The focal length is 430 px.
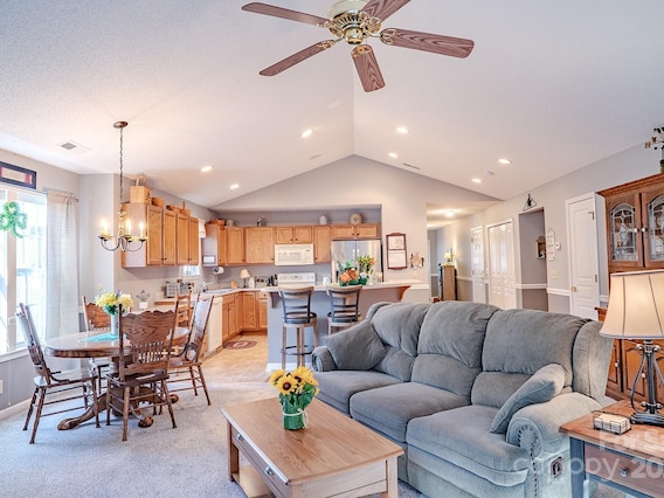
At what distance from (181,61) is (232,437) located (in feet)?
9.35

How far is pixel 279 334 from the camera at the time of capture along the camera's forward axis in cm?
555

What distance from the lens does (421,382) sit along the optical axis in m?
3.19

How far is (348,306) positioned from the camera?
5051 mm

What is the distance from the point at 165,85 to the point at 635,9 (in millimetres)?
3570

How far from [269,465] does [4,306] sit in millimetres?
3865

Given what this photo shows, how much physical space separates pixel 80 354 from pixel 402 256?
19.4 ft

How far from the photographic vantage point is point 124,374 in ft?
11.9

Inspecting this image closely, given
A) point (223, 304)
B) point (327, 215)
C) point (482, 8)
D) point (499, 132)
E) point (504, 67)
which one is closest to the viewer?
point (482, 8)

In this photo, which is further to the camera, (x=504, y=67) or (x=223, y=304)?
(x=223, y=304)

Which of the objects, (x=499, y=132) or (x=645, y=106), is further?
(x=499, y=132)

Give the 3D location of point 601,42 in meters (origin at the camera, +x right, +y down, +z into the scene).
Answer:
(1.99, -1.52, 3.08)

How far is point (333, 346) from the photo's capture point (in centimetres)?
379

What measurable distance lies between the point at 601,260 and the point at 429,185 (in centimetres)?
384

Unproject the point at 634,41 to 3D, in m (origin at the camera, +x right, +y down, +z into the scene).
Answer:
(2.16, -1.48, 2.97)

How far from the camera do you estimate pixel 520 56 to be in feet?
11.7

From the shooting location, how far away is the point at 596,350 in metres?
2.37

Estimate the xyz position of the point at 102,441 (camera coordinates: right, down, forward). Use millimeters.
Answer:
(-1849, 1551, 3507)

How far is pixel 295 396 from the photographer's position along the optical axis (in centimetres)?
234

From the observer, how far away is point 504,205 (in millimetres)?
8081

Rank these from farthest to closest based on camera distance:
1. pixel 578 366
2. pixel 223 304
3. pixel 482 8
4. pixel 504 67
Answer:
pixel 223 304 > pixel 504 67 > pixel 482 8 > pixel 578 366

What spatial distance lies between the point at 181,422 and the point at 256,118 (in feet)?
11.1

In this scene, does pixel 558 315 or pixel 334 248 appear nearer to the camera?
pixel 558 315
